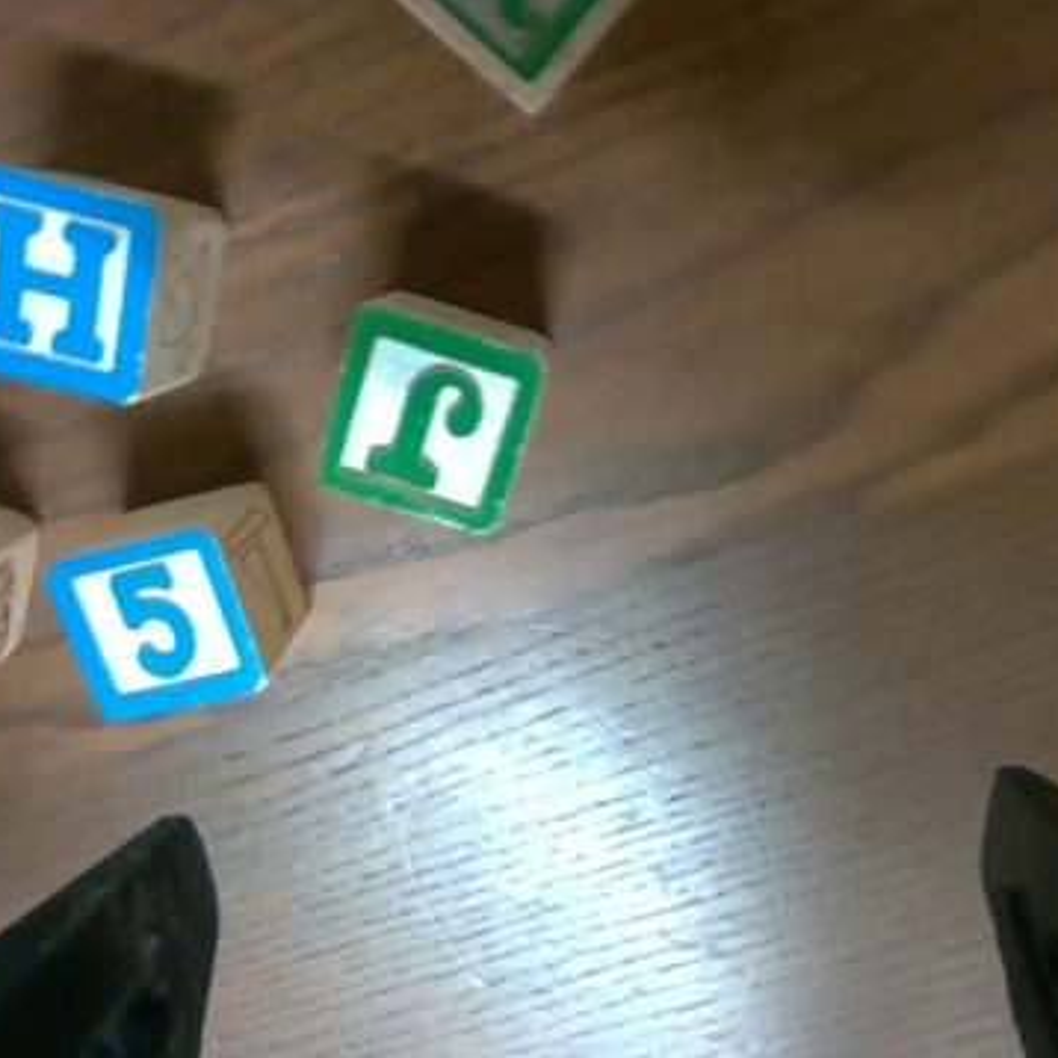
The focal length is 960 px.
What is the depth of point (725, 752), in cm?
20.1
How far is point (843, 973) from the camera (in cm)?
21.8
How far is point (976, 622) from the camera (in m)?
0.19
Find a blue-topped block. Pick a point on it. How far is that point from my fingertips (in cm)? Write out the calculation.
Where the fingertips would meet: at (565, 874), depth ≈ 9.5 cm
Blue-topped block: at (87, 258), depth ≈ 14.2 cm
Ahead = object depth - fingertip depth = 14.2 - 9.5 = 4.7 cm
Right of the fingertips ≈ -7.1 cm
Down from the fingertips ≈ -7.4 cm
Distance = √(ahead² + right² + down²) = √(4.7² + (-7.1)² + (-7.4)²) = 11.3 cm
